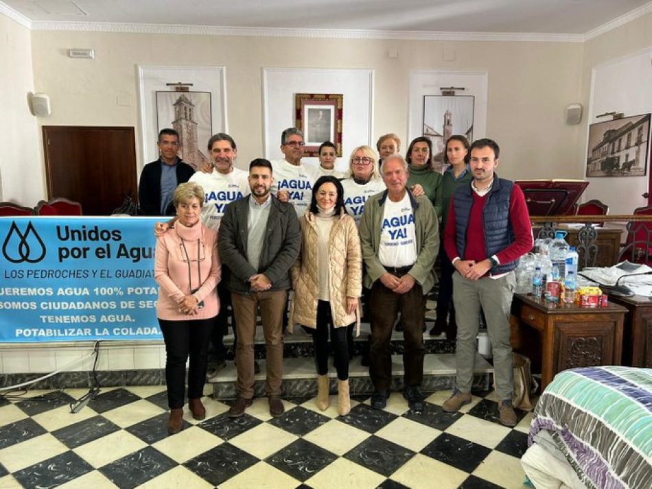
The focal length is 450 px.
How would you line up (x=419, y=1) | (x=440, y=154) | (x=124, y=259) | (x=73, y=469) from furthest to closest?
(x=440, y=154) > (x=419, y=1) > (x=124, y=259) > (x=73, y=469)

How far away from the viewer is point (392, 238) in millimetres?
2721

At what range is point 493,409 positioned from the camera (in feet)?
9.31

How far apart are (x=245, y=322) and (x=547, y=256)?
6.60ft

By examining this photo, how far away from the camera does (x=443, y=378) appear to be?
3.13 meters

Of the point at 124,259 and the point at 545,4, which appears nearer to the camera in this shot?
the point at 124,259

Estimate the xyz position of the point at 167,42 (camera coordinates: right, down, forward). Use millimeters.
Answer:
(-2181, -2779, 6195)

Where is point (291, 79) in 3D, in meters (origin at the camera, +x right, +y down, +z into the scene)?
(-0.49, -2.32, 6.37)

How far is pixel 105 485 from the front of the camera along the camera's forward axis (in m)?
2.11

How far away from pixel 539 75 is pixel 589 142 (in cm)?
121

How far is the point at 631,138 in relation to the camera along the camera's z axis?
5.66 m

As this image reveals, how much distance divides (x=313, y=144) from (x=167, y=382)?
15.0ft

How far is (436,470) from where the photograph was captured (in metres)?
2.22

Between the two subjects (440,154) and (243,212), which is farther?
(440,154)

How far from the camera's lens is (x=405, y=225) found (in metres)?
2.71

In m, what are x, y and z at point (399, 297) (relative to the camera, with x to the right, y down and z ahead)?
(0.45, 0.32, 2.77)

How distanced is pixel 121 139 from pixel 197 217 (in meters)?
4.49

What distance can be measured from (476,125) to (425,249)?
4.60m

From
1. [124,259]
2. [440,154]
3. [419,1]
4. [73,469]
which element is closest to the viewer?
[73,469]

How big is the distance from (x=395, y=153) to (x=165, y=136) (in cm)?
168

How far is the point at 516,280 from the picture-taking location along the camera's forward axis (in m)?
3.02

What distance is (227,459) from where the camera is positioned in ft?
7.61

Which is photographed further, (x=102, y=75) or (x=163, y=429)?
(x=102, y=75)
